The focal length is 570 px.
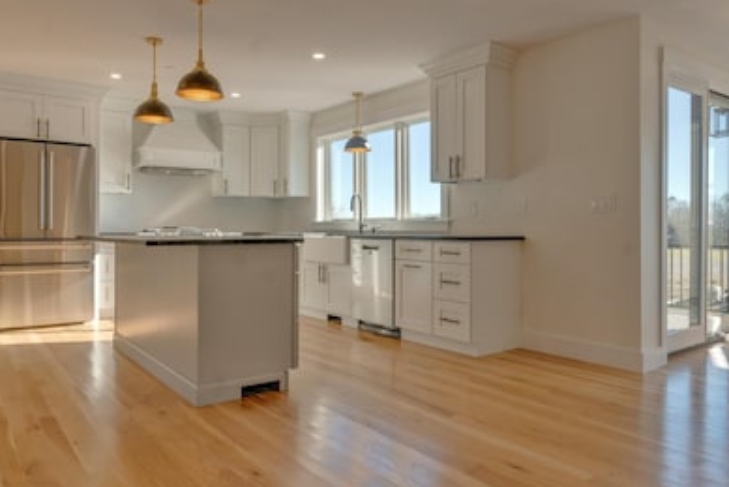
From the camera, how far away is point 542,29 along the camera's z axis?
13.9 ft

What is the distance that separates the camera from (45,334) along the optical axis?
16.1 ft

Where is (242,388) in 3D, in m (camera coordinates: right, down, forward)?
(-0.71, 0.83, 3.26)

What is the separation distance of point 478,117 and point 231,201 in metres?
3.74

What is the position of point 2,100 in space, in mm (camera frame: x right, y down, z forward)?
(-3380, -1338, 5106)

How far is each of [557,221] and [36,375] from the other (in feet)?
12.6

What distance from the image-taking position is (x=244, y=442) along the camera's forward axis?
2.54 metres

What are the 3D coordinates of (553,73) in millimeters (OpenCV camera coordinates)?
(1442, -1308, 4533)

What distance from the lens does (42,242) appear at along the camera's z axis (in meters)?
5.22

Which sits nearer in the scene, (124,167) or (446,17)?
(446,17)

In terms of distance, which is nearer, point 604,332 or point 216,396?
point 216,396

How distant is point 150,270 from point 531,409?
2.48 meters

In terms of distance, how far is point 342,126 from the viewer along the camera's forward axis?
22.1 ft

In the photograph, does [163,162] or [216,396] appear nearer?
[216,396]

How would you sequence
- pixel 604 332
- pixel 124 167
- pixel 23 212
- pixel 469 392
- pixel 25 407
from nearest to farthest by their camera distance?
pixel 25 407 → pixel 469 392 → pixel 604 332 → pixel 23 212 → pixel 124 167

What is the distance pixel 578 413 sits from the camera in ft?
10.1

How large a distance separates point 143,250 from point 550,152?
10.3 feet

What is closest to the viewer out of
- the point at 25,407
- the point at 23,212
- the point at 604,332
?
the point at 25,407

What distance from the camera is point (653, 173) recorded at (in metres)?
4.15

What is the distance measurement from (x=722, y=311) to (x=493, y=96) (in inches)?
112

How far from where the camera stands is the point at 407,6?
3.74 m

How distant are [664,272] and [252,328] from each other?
2.94m

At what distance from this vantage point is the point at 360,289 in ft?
17.6
